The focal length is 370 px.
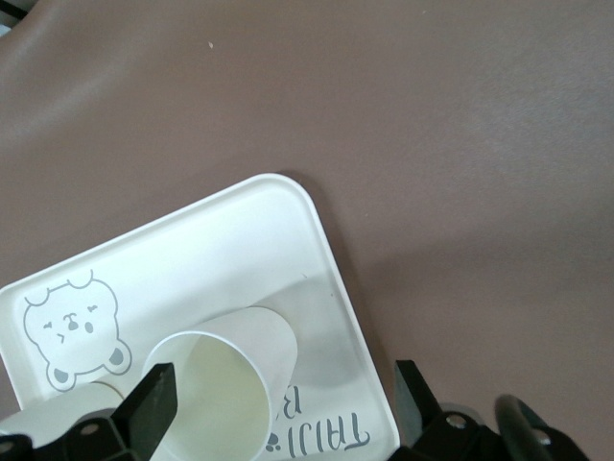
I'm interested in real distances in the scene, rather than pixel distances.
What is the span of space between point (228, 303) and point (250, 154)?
0.362 feet

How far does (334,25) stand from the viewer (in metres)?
0.24

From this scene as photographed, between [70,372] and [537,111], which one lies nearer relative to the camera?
[537,111]

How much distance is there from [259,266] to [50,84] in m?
0.23

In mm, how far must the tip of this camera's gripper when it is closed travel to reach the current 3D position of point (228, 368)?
106

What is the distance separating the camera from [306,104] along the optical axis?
0.822 ft

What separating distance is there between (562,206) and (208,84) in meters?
0.25

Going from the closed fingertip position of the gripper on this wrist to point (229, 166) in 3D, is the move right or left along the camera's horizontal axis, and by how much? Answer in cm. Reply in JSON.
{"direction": "left", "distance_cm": 4.7}

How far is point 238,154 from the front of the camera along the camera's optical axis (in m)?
0.27

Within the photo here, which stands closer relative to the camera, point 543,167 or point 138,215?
point 543,167

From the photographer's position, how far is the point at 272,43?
25.3 cm

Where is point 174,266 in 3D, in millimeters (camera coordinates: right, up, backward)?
(-103, -26, -284)

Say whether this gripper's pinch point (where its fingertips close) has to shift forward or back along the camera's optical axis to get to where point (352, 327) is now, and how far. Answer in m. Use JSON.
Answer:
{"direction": "forward", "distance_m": 0.089}

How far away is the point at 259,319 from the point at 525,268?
0.554 feet

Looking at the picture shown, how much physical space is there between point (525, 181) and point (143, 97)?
0.892 ft

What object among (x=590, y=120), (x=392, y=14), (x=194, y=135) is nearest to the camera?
(x=590, y=120)

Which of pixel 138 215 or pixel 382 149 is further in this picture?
pixel 138 215

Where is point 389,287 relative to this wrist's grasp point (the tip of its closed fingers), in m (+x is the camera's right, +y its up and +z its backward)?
(0.064, 0.023, -0.084)

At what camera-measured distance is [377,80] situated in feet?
0.78

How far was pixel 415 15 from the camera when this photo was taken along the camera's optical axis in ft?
0.75

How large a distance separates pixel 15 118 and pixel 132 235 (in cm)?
15.1

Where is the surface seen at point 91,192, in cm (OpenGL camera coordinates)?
(-17.6, 3.2, -29.8)

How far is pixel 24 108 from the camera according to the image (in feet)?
1.00

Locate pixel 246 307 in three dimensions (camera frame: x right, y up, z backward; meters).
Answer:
(-0.046, -0.055, -0.271)

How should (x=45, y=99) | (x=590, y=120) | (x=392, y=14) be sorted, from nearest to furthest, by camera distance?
1. (x=590, y=120)
2. (x=392, y=14)
3. (x=45, y=99)

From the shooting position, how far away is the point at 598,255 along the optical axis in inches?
8.53

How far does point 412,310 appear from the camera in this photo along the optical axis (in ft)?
0.81
